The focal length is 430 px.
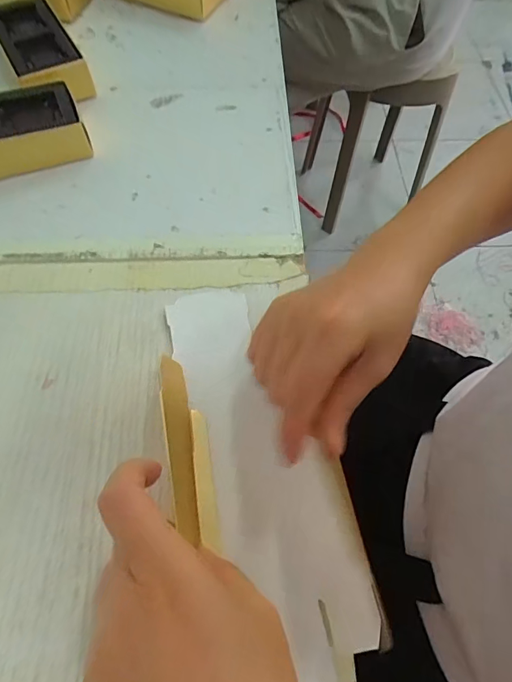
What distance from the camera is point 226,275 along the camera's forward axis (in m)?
0.295

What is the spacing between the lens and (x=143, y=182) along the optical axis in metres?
0.332

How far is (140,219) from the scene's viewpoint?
315mm

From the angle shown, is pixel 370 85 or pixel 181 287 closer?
pixel 181 287

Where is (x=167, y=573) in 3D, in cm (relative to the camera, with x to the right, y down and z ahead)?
(-3.1, 8.3, 15.8)

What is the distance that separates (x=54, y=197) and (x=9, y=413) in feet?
0.542

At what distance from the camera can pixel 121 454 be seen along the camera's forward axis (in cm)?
24.2

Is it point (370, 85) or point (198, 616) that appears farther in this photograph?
point (370, 85)

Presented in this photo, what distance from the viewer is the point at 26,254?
302 mm

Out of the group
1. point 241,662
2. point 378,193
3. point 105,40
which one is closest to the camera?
point 241,662

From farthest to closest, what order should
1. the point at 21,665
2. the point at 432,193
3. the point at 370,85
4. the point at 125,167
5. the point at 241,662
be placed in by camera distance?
the point at 370,85 → the point at 125,167 → the point at 432,193 → the point at 21,665 → the point at 241,662

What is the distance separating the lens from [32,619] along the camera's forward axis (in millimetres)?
212

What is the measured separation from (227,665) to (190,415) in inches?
5.05

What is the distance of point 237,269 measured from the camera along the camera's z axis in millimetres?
297

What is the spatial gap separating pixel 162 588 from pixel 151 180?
0.280 meters

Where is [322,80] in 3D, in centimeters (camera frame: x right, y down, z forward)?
(13.8, -53.6, 85.6)

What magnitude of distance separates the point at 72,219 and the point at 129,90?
5.94 inches

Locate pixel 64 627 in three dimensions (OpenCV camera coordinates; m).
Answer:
(-0.090, 0.135, 0.211)

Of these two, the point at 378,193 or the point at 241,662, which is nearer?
the point at 241,662

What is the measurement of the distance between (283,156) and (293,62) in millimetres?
632

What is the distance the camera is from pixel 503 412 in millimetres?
252

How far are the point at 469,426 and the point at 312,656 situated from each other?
171 millimetres

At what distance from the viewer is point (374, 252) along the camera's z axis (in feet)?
0.795
